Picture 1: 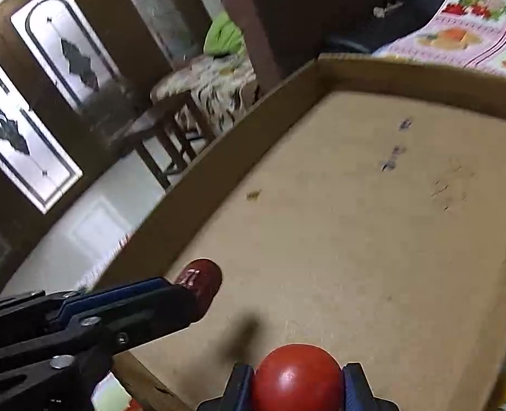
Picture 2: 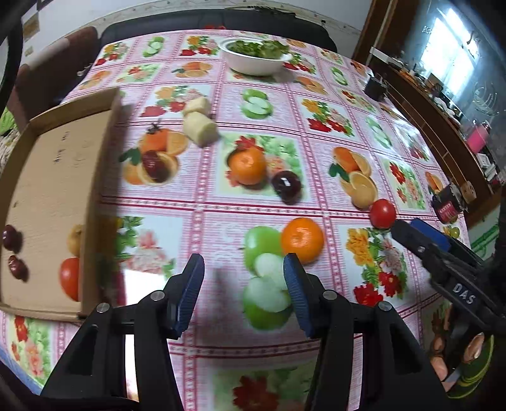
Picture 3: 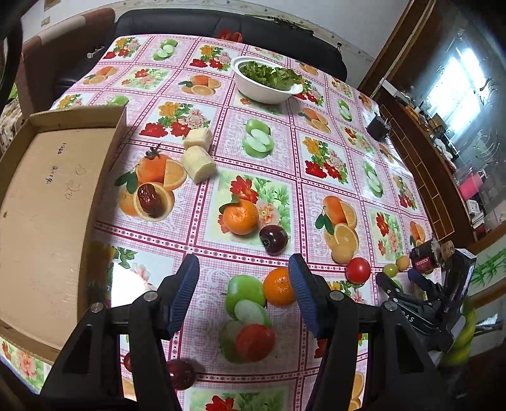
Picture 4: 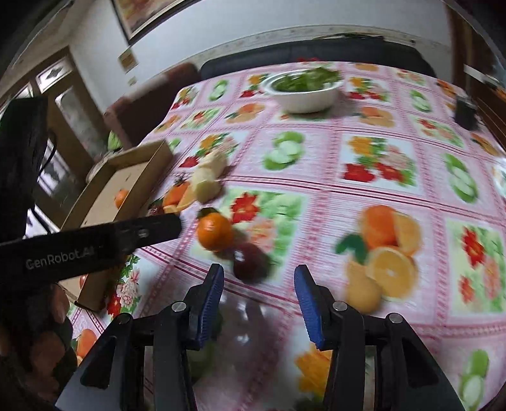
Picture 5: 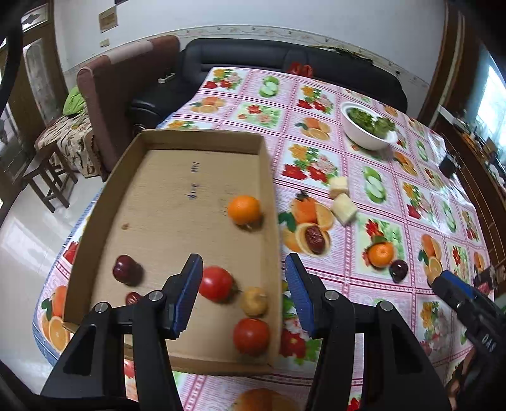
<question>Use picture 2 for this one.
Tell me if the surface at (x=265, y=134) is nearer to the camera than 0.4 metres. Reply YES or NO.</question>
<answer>YES.</answer>
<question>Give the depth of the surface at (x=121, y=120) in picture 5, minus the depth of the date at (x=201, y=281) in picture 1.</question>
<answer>0.895 metres.</answer>
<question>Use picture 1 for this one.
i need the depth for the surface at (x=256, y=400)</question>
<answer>0.097 metres.</answer>
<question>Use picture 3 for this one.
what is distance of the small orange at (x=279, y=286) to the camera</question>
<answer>0.156 metres.</answer>
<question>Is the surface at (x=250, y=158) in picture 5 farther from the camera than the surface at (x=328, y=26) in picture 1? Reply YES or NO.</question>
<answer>NO.</answer>
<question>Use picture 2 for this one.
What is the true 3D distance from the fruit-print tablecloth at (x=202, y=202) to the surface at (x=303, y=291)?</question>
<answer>0.122 metres.</answer>
